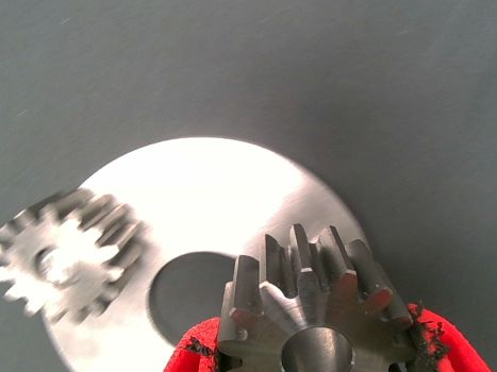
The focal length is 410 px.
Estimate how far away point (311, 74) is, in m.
0.148
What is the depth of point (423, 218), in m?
0.165
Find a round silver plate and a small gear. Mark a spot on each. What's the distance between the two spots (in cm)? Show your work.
Round silver plate: pixel (202, 193), depth ≈ 15.2 cm
Small gear: pixel (65, 252), depth ≈ 13.0 cm
Gap in the image plane ≈ 4.5 cm
Depth gap = 15.2 - 13.0 = 2.2 cm
Distance = √(gap in the image plane² + depth gap²) = √(4.5² + 2.2²) = 5.0 cm
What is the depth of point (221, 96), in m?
0.149
